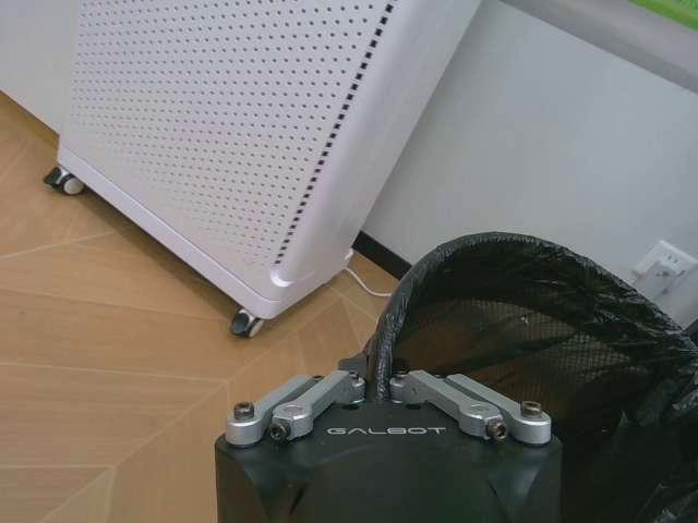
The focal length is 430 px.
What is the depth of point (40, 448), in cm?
49.1
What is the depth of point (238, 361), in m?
0.722
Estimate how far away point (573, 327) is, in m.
0.276
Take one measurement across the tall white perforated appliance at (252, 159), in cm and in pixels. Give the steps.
Actual size ≈ 66.1 cm
Edge pixels: (58, 159), (396, 159)
Size in the image = 396 − 58 = 338 px
